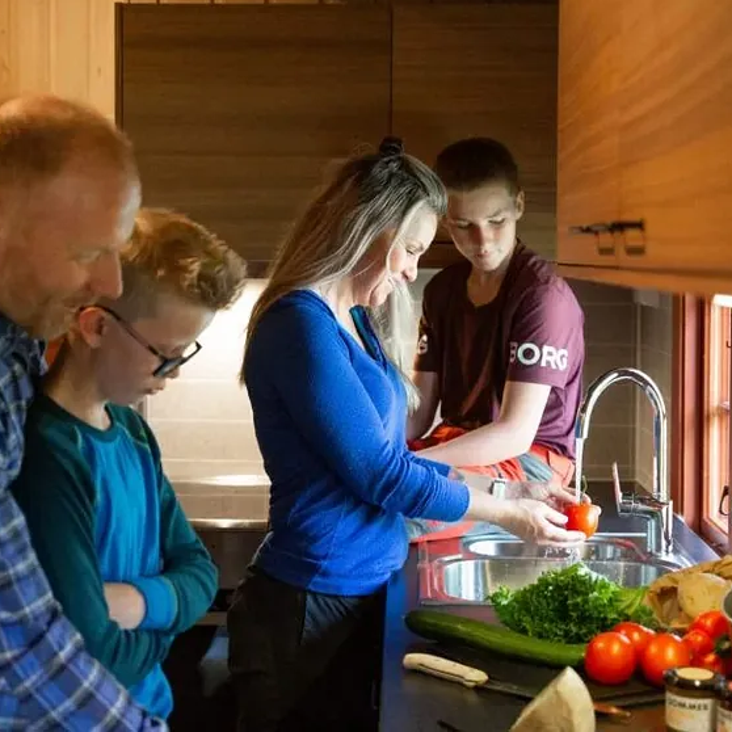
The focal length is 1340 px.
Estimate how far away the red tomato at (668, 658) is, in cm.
173.3
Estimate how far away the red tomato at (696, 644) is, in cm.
173.4
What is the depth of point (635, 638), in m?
1.793
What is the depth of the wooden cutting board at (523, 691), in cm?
182.5
